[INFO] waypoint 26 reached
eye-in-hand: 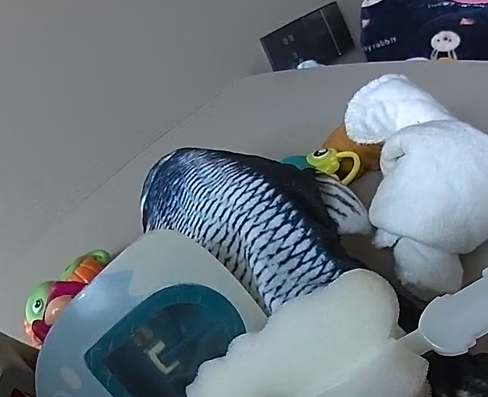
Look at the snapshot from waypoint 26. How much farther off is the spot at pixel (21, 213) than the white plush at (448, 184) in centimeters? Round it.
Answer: 30 cm
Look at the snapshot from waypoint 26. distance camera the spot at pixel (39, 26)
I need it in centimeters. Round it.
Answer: 43 cm
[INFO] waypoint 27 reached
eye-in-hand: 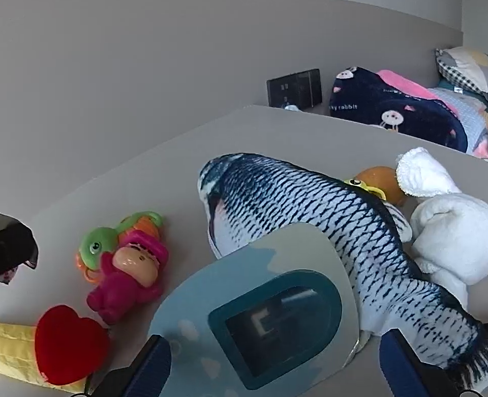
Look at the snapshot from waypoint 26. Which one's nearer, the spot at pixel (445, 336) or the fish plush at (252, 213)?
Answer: the spot at pixel (445, 336)
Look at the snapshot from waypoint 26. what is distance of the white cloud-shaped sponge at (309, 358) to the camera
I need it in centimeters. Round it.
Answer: 11 cm
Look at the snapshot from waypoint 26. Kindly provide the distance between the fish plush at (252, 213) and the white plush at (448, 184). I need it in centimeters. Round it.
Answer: 7 cm
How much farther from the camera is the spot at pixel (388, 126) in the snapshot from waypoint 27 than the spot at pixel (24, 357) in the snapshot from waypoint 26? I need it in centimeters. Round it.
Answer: 34 cm
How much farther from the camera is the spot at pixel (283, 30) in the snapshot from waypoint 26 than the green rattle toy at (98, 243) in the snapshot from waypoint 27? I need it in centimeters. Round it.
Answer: 41 cm
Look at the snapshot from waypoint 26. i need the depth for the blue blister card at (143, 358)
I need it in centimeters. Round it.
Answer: 15 cm
